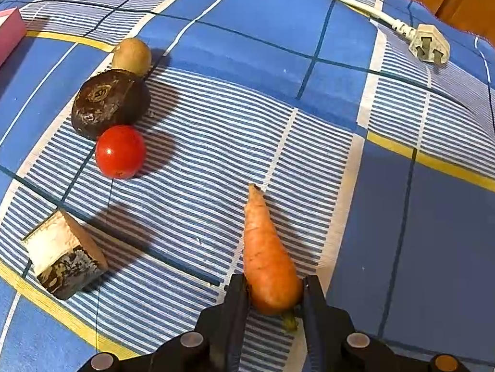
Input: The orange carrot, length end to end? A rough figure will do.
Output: About 3 inches
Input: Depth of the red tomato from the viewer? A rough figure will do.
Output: About 5 inches
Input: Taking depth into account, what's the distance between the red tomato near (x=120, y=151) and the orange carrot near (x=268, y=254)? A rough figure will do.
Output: About 3 inches
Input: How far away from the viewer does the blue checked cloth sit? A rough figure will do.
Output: About 6 inches
